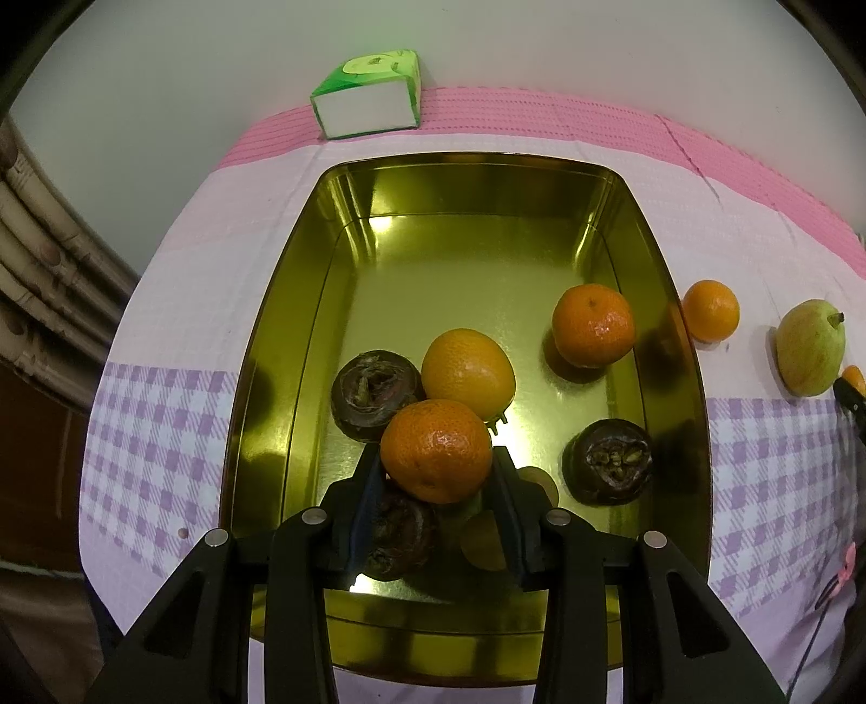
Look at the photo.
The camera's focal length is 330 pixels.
Q: need distance the small orange fruit @ (437, 448) to the gold tin tray @ (401, 250)
A: about 5.1 inches
Q: What would you say the width of the small orange fruit @ (437, 448) is?
A: about 1.4 inches
